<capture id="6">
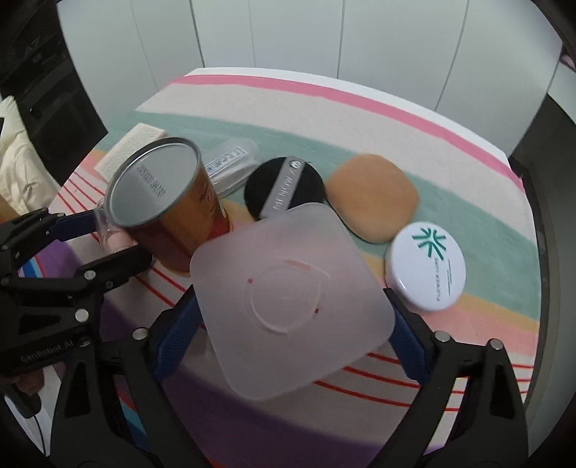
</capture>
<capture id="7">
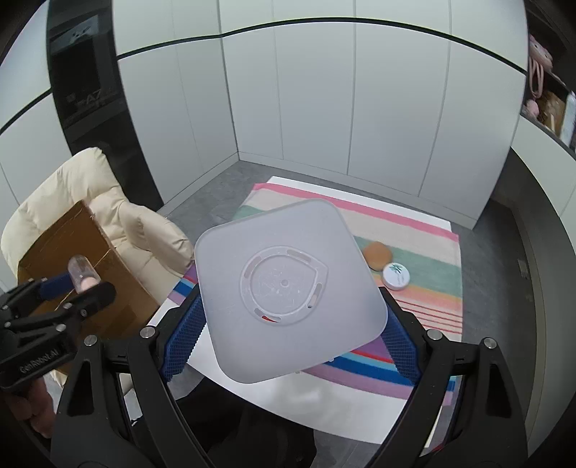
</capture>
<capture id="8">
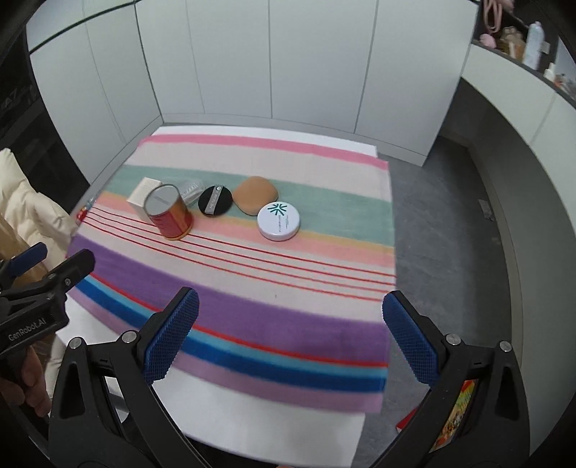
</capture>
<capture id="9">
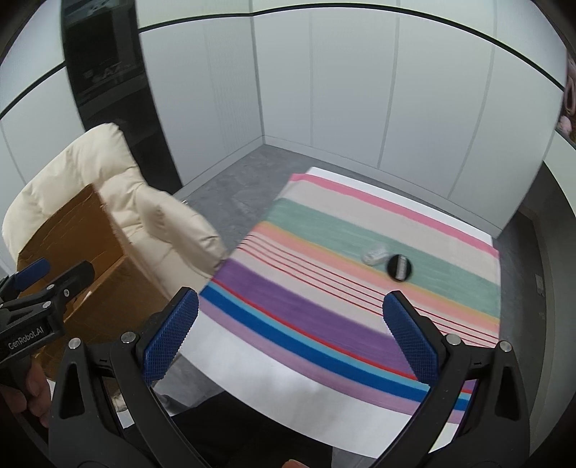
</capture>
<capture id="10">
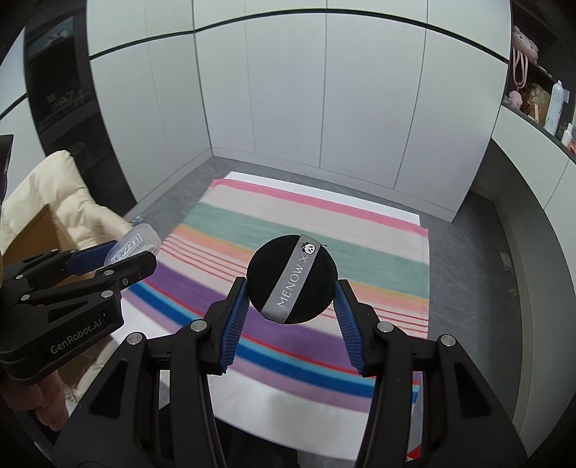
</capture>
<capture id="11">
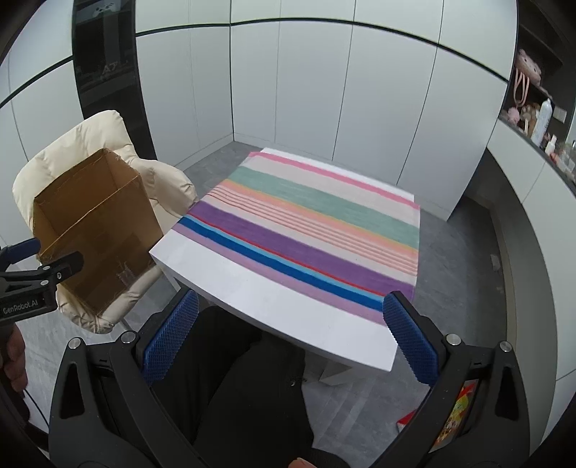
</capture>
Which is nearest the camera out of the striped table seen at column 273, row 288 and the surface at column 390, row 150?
the striped table seen at column 273, row 288
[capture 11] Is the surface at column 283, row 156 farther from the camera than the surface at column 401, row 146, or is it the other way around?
the surface at column 401, row 146
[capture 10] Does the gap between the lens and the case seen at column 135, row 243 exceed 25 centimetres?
no
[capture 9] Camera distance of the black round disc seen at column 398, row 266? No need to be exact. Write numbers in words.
thirty-six centimetres
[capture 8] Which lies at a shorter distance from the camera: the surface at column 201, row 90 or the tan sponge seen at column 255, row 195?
the tan sponge seen at column 255, row 195
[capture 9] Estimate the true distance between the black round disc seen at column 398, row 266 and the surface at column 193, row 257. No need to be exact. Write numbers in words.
thirty-nine centimetres
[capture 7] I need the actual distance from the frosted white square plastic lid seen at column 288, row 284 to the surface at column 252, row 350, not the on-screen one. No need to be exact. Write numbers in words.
three centimetres
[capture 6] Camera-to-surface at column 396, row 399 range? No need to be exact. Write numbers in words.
eight centimetres
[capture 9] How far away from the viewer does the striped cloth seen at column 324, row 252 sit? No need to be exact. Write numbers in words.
forty-one centimetres
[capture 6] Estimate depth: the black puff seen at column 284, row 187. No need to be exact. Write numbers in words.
fourteen centimetres
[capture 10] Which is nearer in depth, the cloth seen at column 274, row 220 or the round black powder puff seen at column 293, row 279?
the round black powder puff
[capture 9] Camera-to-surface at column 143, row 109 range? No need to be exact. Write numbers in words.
seventy-eight centimetres
